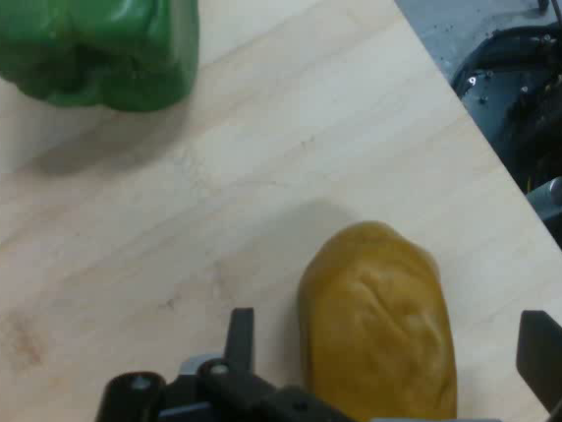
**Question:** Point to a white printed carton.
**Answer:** Not in frame.

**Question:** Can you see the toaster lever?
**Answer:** No.

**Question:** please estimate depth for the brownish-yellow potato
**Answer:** 18.0 cm.

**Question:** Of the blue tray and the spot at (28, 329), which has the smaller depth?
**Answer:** Not in frame.

